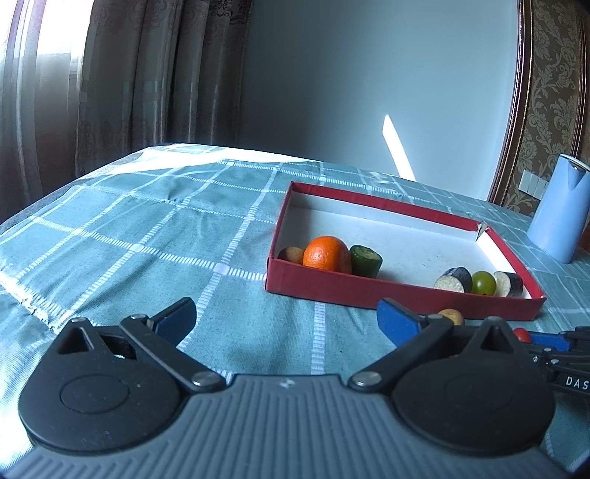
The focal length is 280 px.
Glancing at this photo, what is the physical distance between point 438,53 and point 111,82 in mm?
1194

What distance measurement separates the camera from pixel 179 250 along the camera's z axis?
0.245 metres

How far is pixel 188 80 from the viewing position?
82.3 cm

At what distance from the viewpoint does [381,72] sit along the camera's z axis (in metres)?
0.937

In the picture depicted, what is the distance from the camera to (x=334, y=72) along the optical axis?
3.304 feet

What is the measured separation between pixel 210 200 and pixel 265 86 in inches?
39.55

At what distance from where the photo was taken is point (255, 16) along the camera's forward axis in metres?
0.986

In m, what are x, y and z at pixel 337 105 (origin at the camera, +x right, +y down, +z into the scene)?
(0.213, -0.547, 1.063)

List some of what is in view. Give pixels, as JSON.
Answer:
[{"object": "blue kettle", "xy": [558, 217]}]

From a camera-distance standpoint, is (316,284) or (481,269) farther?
(481,269)

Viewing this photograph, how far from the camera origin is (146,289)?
19.0 cm

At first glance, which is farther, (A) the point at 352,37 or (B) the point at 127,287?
(A) the point at 352,37

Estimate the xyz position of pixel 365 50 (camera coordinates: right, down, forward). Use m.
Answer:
(0.324, -0.761, 0.921)

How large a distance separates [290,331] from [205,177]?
322 mm

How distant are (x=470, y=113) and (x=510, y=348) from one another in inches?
45.57

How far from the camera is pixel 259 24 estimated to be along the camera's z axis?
1002 millimetres

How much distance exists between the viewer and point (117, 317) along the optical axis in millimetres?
159

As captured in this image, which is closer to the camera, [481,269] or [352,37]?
[481,269]
